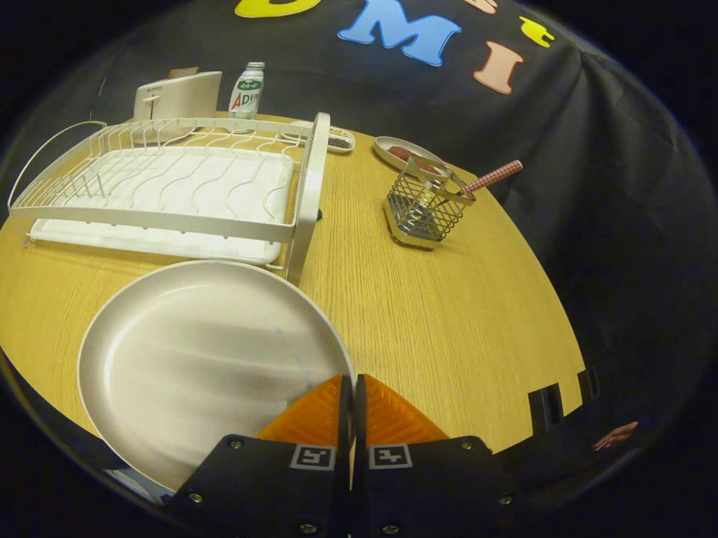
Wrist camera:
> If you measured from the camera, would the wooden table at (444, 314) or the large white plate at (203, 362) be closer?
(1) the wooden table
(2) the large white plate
2
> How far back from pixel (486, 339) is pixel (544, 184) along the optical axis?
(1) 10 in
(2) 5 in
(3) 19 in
3
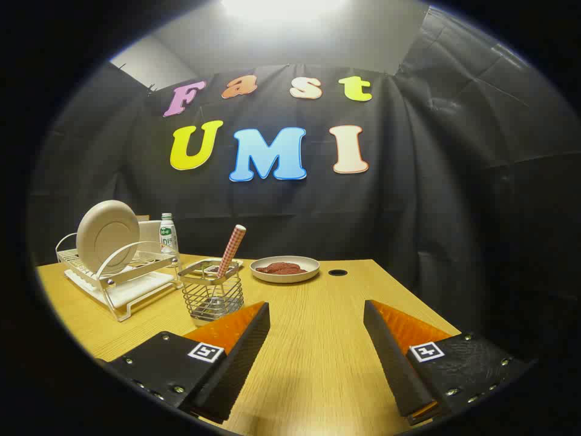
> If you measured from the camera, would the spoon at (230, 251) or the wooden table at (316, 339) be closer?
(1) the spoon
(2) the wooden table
2
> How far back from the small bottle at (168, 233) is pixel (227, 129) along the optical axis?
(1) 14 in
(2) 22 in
1
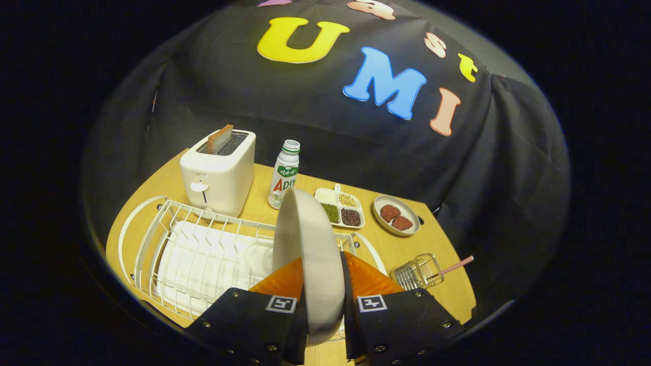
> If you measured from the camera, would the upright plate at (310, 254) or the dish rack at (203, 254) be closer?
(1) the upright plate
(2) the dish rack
1
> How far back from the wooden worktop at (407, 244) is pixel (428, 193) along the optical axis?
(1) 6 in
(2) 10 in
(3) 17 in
3
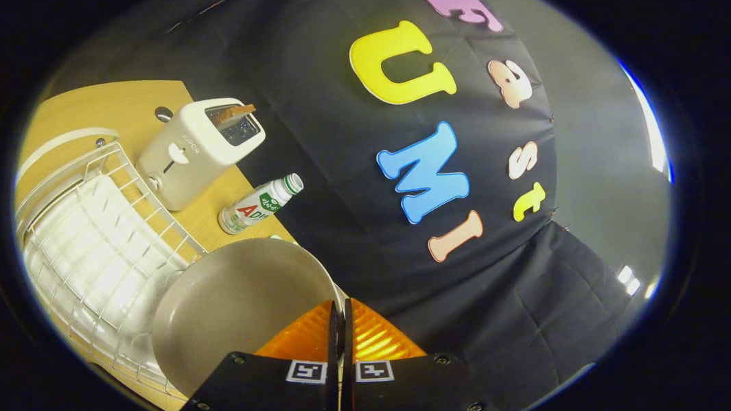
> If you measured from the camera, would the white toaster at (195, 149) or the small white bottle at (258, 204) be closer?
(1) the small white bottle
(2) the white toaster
2
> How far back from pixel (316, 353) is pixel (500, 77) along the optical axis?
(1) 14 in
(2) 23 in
2
